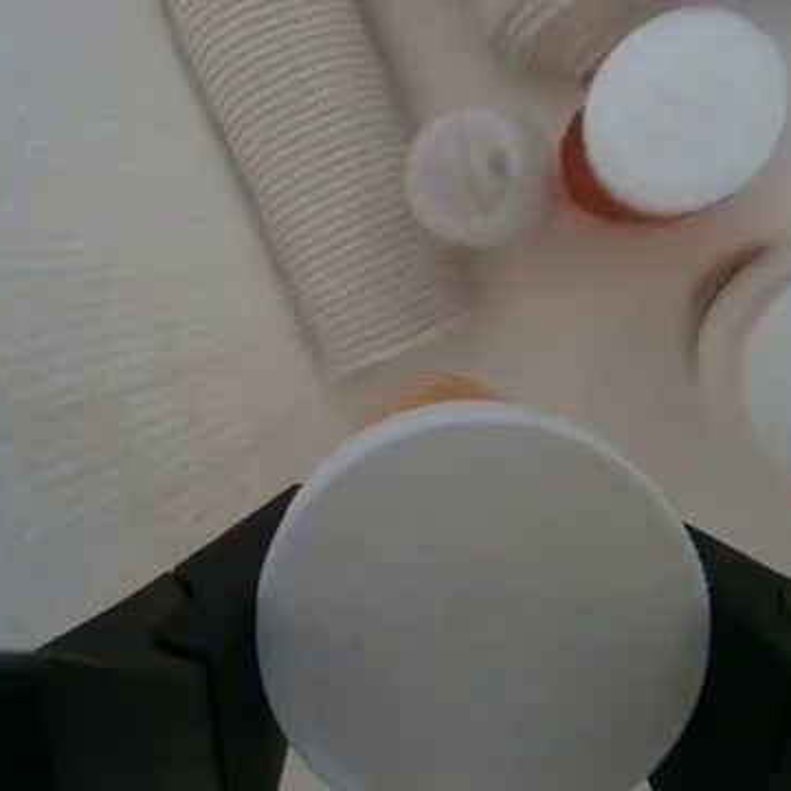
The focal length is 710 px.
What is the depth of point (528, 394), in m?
0.228
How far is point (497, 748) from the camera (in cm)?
7.4
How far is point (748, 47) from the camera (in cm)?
12.1
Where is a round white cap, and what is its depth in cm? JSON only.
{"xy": [486, 598], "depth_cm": 7.3}
